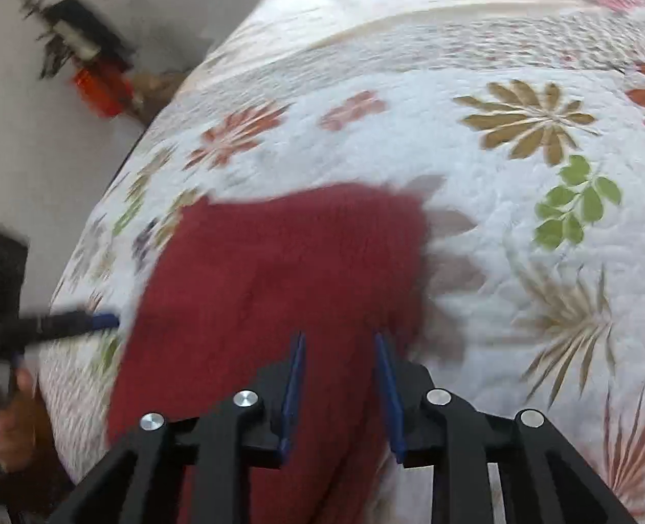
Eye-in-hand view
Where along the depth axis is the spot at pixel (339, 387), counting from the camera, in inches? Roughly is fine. 8 inches.
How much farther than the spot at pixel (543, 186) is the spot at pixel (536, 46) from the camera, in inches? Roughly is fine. 3 inches.
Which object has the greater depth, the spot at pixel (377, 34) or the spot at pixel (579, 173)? The spot at pixel (377, 34).
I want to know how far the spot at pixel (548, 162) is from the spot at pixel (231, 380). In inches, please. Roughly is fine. 13 inches.
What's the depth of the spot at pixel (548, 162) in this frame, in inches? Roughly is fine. 8 inches.
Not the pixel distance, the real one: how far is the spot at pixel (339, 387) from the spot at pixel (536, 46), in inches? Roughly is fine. 19 inches.
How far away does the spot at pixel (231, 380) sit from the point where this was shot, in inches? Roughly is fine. 9 inches.
